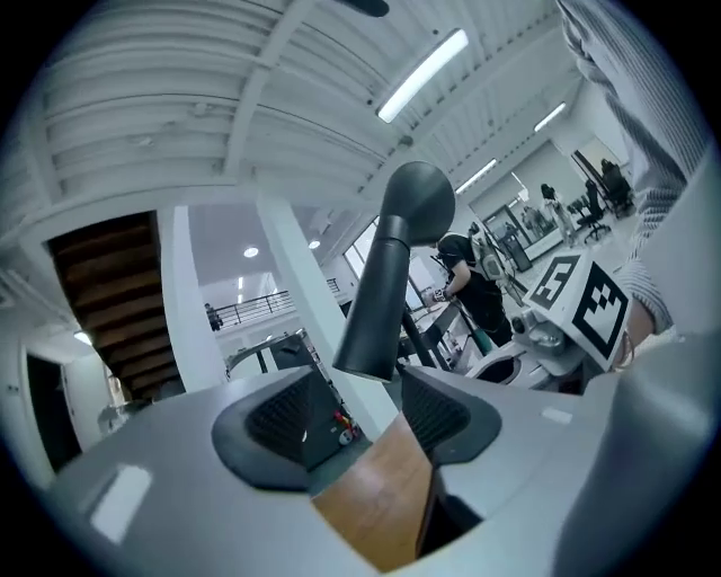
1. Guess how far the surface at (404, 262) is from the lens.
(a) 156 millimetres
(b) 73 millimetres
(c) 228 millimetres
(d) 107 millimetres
(a)
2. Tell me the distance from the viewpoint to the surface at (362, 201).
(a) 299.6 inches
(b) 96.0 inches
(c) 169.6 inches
(b)
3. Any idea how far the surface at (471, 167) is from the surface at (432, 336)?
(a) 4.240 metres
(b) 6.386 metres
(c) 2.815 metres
(a)
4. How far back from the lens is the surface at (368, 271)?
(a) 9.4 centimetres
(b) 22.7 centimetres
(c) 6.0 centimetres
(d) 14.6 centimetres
(d)
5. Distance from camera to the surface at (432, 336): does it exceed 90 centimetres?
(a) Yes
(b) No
(a)
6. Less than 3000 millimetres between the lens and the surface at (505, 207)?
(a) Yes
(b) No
(b)
